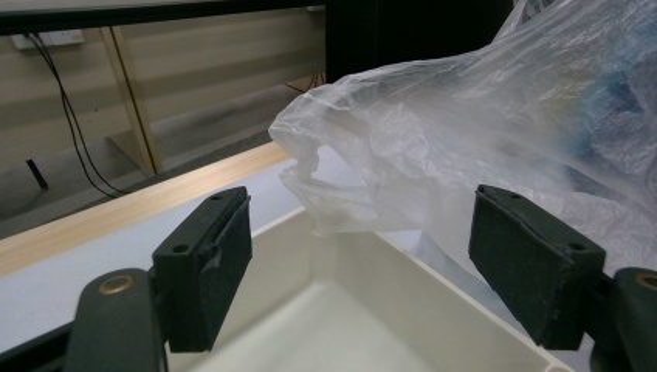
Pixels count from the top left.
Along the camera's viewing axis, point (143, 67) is one thousand two hundred eighty-five millimetres out.
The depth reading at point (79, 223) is three hundred sixty-two millimetres.
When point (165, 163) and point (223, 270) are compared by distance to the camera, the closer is point (223, 270).
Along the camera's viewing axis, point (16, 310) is two hundred sixty millimetres out.
